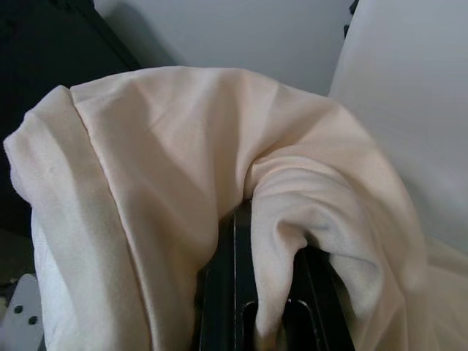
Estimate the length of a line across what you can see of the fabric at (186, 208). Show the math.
True size ≈ 11.2 cm
Edges: (33, 208), (412, 208)
Size in the image = 412 - 33 = 379 px
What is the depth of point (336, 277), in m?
0.070
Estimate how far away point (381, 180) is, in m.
0.106
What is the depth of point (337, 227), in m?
0.068
